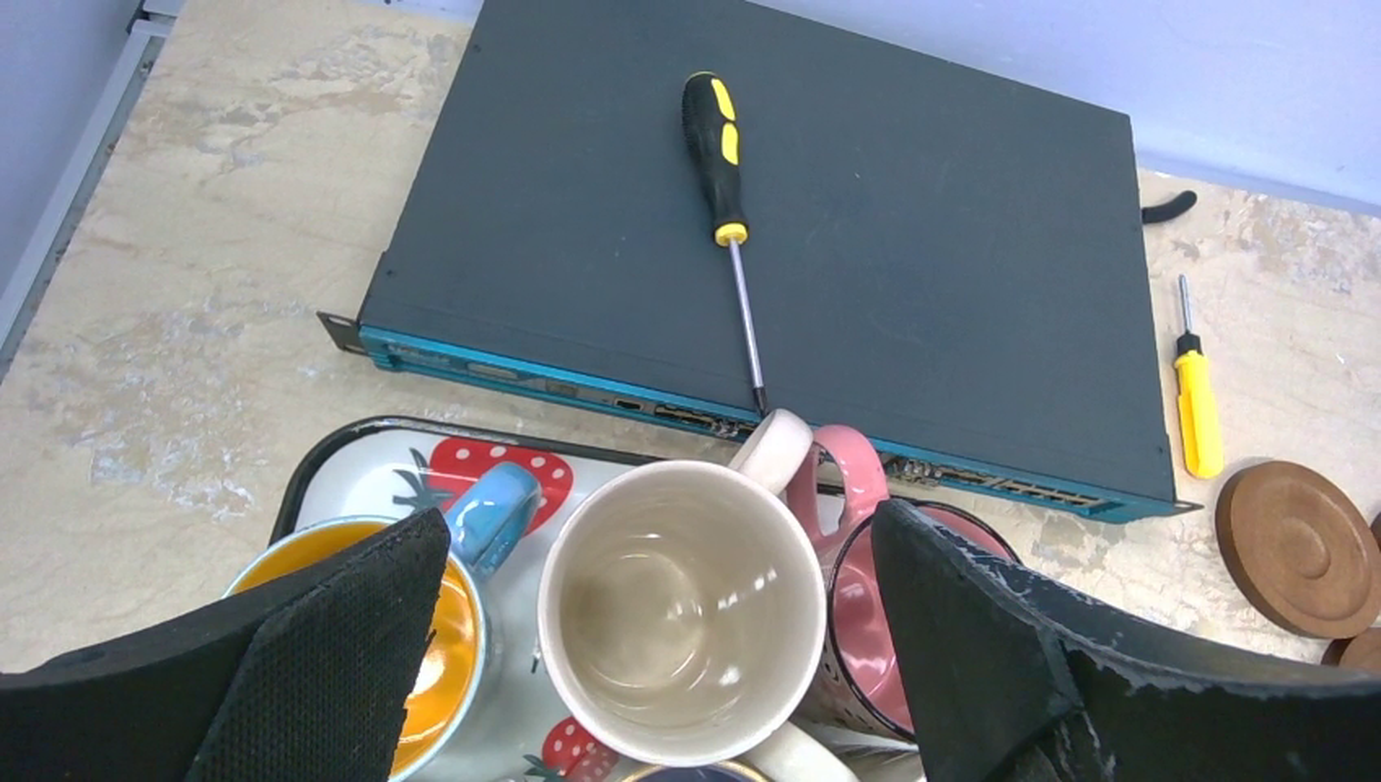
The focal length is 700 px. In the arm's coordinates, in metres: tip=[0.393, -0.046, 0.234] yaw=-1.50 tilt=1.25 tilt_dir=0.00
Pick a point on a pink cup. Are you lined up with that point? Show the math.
Pink cup: pixel (855, 699)
Spot straight below the gripper: (597, 619)
Offset right in the image ≈ 0.080 m
Offset up in the image ≈ -0.035 m
Image right, in the arm's axes = (cos(yaw), sin(yaw)) = (cos(-1.50), sin(-1.50)) = (0.071, -0.997)
Image up, in the arm's axes = (-sin(yaw), cos(yaw)) = (0.997, 0.071)
Move = offset right * image right + offset up * image up = 0.080 * (0.071, -0.997) + (-0.035) * (0.997, 0.071) = (-0.029, -0.082) m
Goal = tip + move = (0.393, -0.046) + (-0.029, -0.082) = (0.364, -0.128) m
Length of the move = sqrt((-0.029)^2 + (-0.082)^2) = 0.087 m
Lined up (within 0.02 m)? 0.087 >= 0.02, so no
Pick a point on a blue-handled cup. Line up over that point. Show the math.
Blue-handled cup: pixel (491, 514)
Spot straight below the gripper: (597, 619)
Offset right in the image ≈ -0.046 m
Offset up in the image ≈ 0.027 m
Image right, in the arm's axes = (cos(yaw), sin(yaw)) = (cos(-1.50), sin(-1.50)) = (0.071, -0.997)
Image up, in the arm's axes = (-sin(yaw), cos(yaw)) = (0.997, 0.071)
Move = offset right * image right + offset up * image up = -0.046 * (0.071, -0.997) + 0.027 * (0.997, 0.071) = (0.024, 0.048) m
Goal = tip + move = (0.393, -0.046) + (0.024, 0.048) = (0.417, 0.002) m
Length of the move = sqrt(0.024^2 + 0.048^2) = 0.054 m
Lined up before moving (within 0.02 m)? 0.054 >= 0.02, so no
